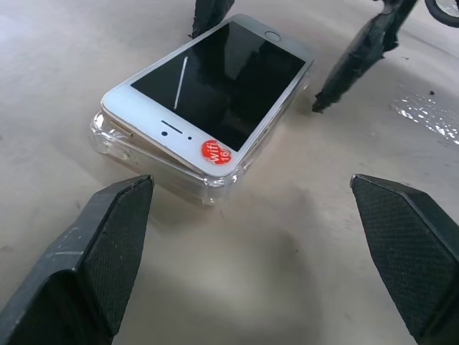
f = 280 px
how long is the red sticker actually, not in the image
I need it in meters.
0.012 m
